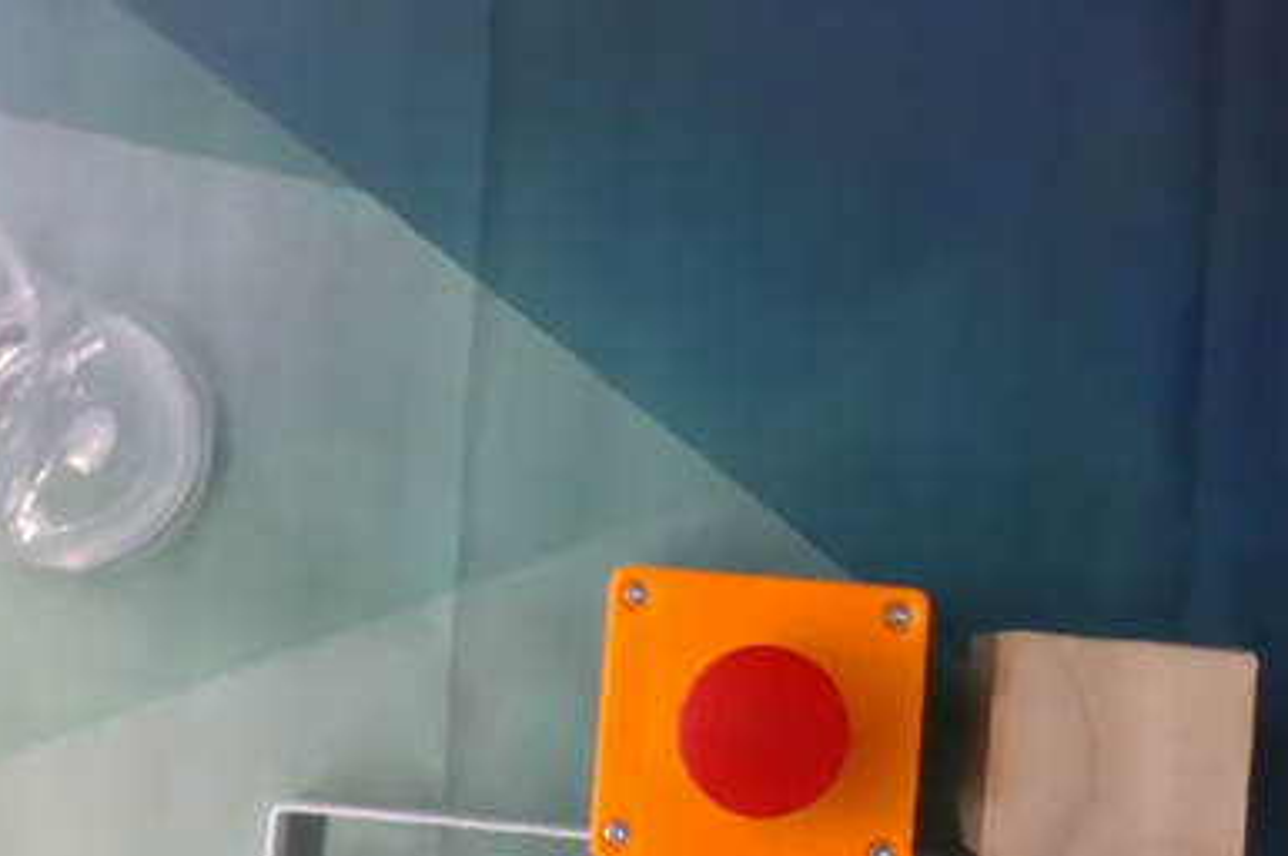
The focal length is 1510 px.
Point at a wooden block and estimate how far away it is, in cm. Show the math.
Pixel: (1105, 784)
Opposite edges: (972, 749), (1245, 774)
Apparent size = sqrt((1245 - 972)^2 + (774 - 749)^2) = 274 px
Real size: about 6.6 cm
Depth = focal length * real size / apparent size = 1510 * 6.6 / 274 = 36.4 cm
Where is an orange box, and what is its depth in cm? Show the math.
Pixel: (690, 620)
Opposite edges: (600, 712), (916, 738)
Apparent size = sqrt((916 - 600)^2 + (738 - 712)^2) = 317 px
Real size: about 7.6 cm
Depth = focal length * real size / apparent size = 1510 * 7.6 / 317 = 36.2 cm
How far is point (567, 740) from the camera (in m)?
0.430
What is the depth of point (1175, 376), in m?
0.437
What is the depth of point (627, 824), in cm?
36.4
